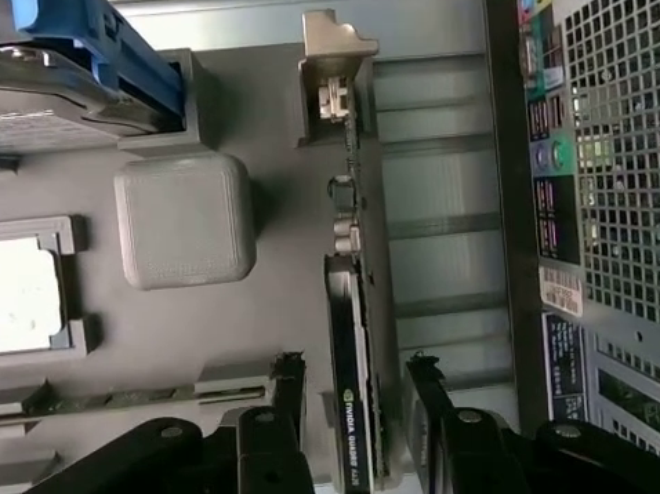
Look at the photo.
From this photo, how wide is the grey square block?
2.9 cm
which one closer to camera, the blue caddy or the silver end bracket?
The blue caddy
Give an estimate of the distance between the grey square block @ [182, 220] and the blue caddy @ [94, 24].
4.6 cm
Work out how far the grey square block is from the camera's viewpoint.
11.8 cm
